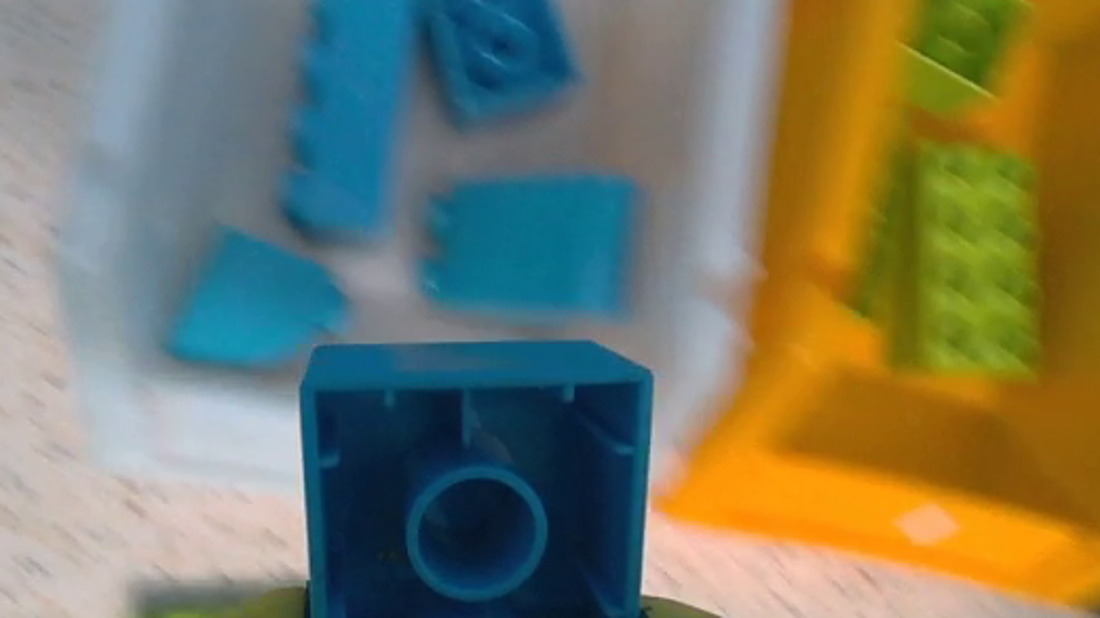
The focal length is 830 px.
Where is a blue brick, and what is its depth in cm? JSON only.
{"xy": [476, 471], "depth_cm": 7.0}
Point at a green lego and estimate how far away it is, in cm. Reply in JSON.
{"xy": [974, 15], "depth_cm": 22.8}
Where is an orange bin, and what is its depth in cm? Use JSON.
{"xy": [1001, 481], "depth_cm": 23.6}
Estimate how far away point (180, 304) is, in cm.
18.0
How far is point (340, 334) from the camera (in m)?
0.214
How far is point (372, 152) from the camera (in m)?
0.188
